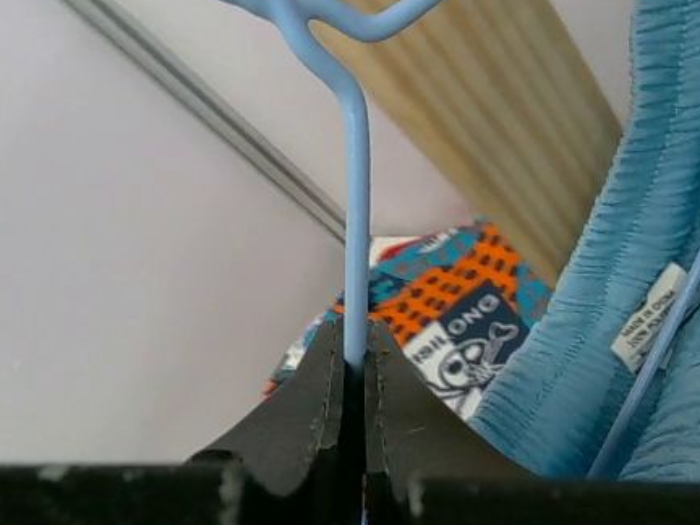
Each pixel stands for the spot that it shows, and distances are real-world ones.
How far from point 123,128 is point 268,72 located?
0.661 ft

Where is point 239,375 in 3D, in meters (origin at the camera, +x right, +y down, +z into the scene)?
(-0.141, 0.143, 0.807)

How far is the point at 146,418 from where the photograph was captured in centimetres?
71.6

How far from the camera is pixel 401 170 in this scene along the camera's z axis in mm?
660

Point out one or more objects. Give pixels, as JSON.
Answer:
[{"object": "blue hanger", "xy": [355, 167]}, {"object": "white label", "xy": [645, 337]}]

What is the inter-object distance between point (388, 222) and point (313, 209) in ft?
0.376

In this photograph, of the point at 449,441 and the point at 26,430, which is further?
the point at 26,430

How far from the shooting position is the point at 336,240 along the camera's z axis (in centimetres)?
90.6

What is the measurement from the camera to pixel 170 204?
758 millimetres

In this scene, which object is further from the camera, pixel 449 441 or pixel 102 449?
pixel 102 449

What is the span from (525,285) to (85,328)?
0.454m

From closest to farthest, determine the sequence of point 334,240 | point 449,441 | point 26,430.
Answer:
point 449,441 < point 26,430 < point 334,240

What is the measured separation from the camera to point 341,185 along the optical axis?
765mm

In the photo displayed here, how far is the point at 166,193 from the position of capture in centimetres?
75.6

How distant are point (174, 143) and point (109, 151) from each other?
8.1cm

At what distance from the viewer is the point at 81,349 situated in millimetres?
673

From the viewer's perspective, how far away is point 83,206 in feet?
2.253

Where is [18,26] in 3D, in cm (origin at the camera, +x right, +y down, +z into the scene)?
(-32.6, -23.1, 64.9)
